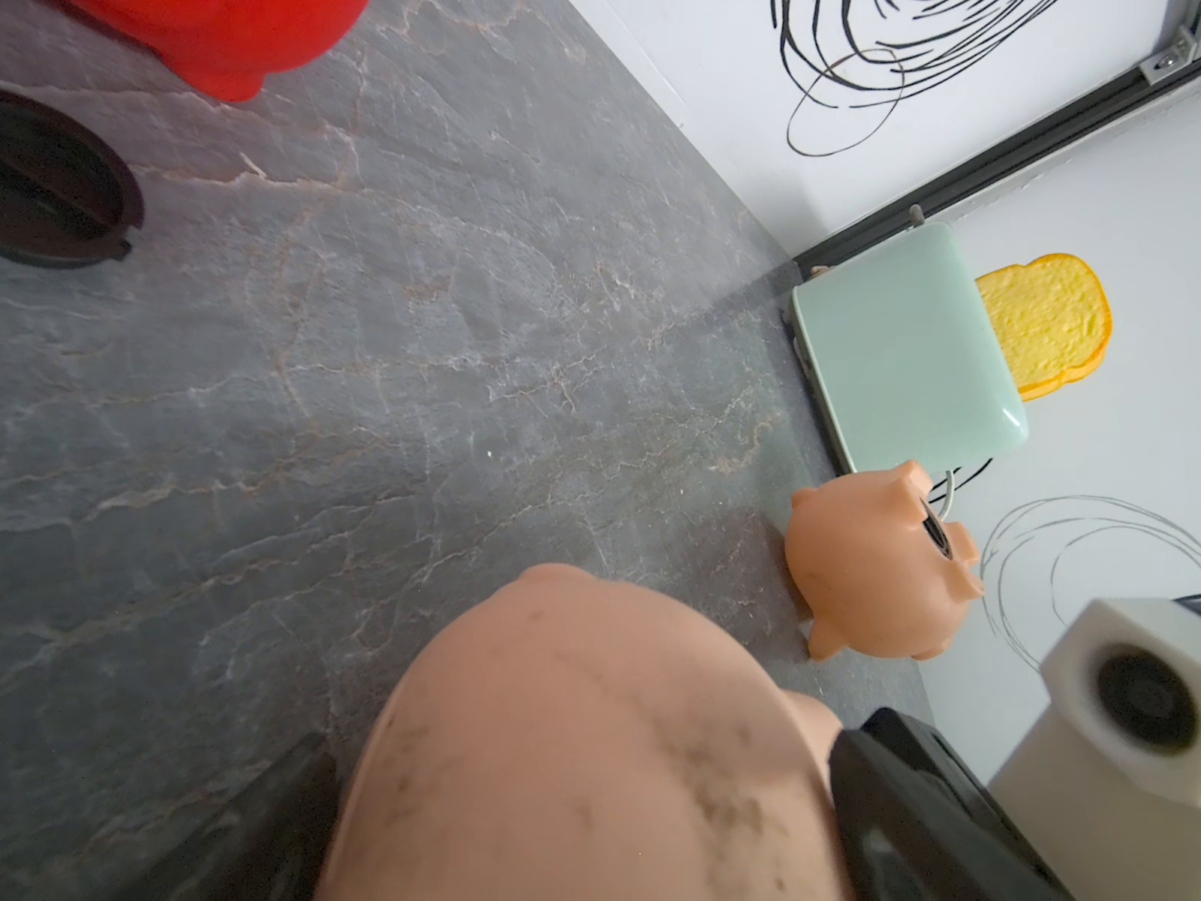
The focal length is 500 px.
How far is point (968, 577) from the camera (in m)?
0.298
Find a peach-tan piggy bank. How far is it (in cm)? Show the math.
Position in the image: (881, 565)
Endpoints: (799, 589), (974, 545)
Apparent size = √((974 - 799)² + (589 - 545)²) = 180 px
Physical size ≈ 11.5 cm
Depth = focal length × physical size / apparent size = 500 × 11.5 / 180 = 31.9 cm
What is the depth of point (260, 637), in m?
0.117
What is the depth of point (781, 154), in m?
0.585
